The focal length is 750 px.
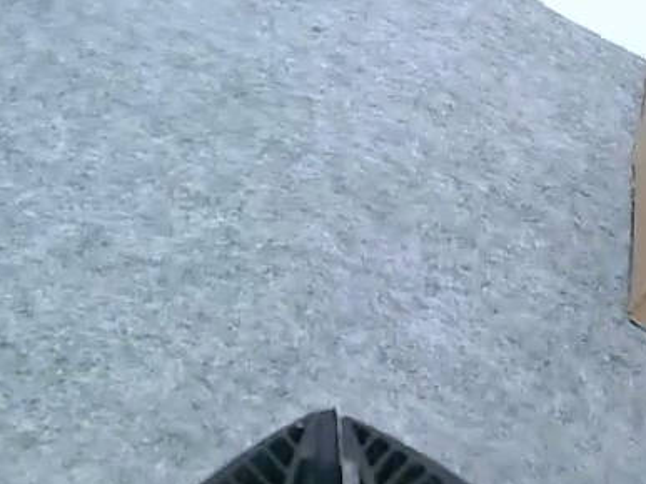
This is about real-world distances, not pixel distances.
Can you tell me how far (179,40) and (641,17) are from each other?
262 mm

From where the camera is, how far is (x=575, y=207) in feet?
1.035

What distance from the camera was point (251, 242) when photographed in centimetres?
25.9

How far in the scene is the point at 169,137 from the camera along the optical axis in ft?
0.932

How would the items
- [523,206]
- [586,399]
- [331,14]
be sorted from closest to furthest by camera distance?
[586,399]
[523,206]
[331,14]

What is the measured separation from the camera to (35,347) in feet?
0.706

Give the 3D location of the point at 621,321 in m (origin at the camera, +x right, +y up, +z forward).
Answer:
(0.113, -0.030, 0.277)

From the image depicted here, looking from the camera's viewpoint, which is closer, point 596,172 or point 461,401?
point 461,401

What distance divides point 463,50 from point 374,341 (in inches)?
7.37

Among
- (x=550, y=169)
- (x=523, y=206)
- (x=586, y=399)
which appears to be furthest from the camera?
(x=550, y=169)

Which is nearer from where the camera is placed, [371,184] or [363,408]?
[363,408]

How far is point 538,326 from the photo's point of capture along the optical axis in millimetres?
265

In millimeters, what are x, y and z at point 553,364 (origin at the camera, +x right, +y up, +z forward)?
(80, -42, 254)

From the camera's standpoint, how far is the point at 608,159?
1.133ft

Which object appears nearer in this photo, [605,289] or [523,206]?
[605,289]

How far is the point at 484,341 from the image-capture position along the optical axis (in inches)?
10.02

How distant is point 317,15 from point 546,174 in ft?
0.423

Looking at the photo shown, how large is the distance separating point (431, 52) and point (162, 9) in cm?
12.2

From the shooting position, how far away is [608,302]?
0.282 meters

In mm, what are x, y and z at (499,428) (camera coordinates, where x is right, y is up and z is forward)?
(56, -59, 232)

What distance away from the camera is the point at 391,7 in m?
0.383

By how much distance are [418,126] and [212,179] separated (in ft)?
0.319

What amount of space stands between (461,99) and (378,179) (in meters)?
0.077
